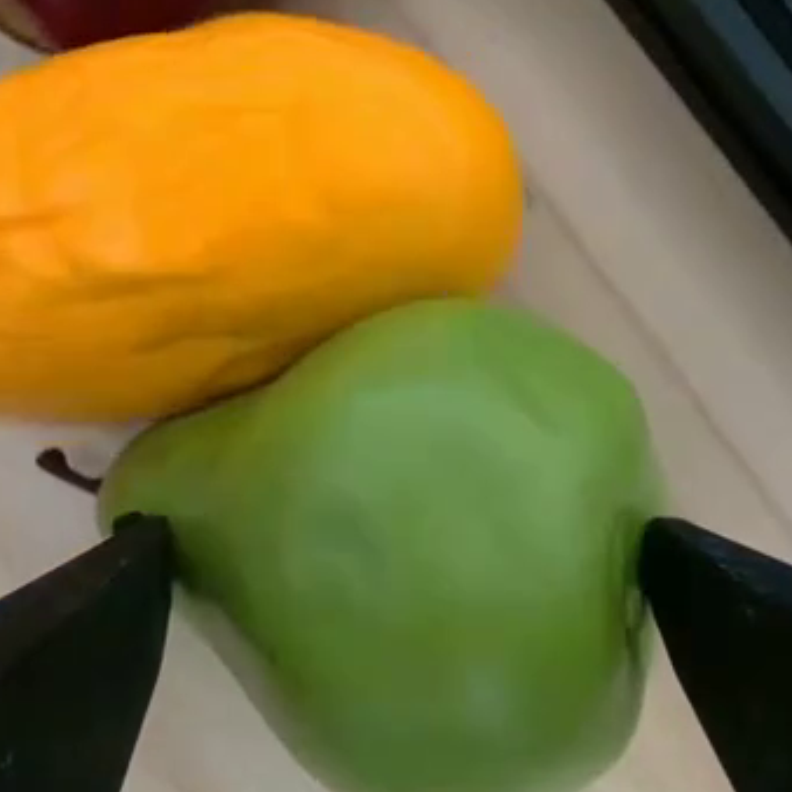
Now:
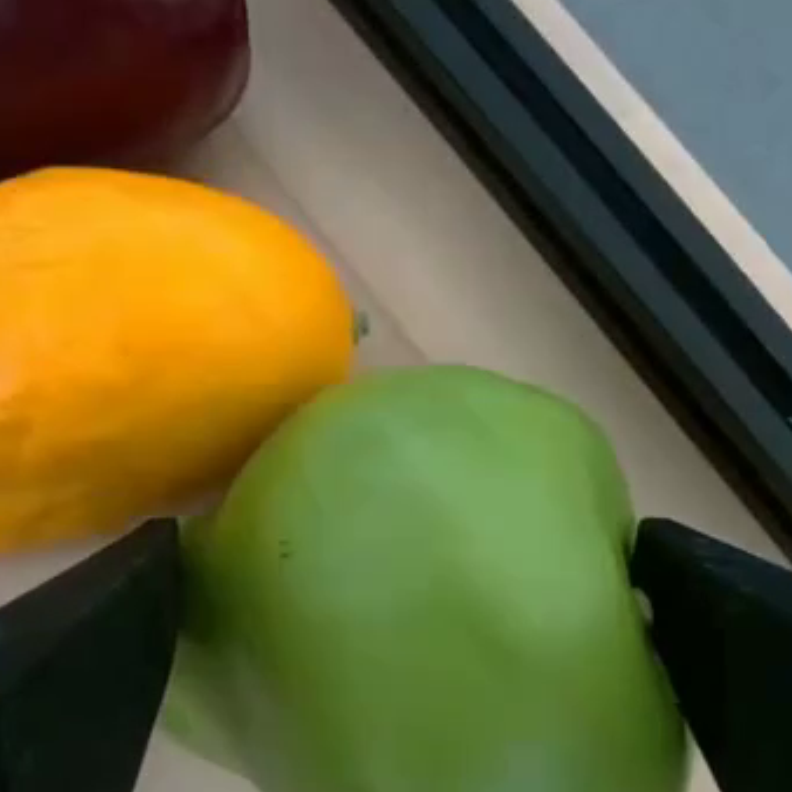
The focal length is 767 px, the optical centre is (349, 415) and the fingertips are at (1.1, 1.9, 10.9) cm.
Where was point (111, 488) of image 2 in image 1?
[293, 341]
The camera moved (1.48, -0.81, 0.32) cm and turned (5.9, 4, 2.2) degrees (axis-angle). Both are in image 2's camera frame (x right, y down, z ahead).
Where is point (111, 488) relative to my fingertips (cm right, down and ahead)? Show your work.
Match in image 1: (293, 341)
Lens distortion: small
Corrected for the turn = (293, 341) rotated by (-5.9, -4, -2.2) degrees = (238, 423)
Parallax in x = 238 − 111 = 127 px
Pixels from centre = 238 − 349 = -111 px
Depth = (focal length × move right − pixels from centre × move ahead) / parallax = (767 × 1.48 − (-111) × 0.32) / 127 = (1135.16 − (-35.52)) / 127 = 1170.68 / 127 = 9.2 cm
Right of the camera = (x − centre x) × depth / focal length = (111 − 349) × 9.2 / 767 = -2.9 cm
Down from the camera = (y − centre y) × depth / focal length = (488 − 415) × 9.2 / 767 = 0.9 cm
From the fingertips = (right, down, depth) − fingertips = (-2.9, 0.9, 9.2) − (1.1, 1.9, 10.9) = (-4.0, -1.0, -1.7) cm
Between the fingers? maybe
